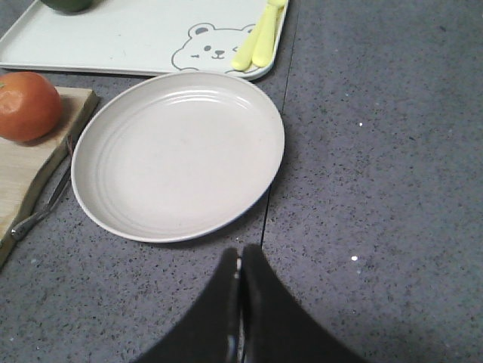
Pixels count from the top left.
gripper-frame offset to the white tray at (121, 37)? 15cm left, 7cm up, 42cm forward
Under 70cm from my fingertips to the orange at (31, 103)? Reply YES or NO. YES
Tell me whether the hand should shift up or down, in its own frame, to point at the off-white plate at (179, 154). down
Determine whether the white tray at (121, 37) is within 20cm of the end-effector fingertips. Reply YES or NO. NO
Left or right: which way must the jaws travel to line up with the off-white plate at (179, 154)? left
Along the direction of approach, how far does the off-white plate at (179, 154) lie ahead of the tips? approximately 24cm
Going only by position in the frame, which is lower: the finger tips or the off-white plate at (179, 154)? the finger tips
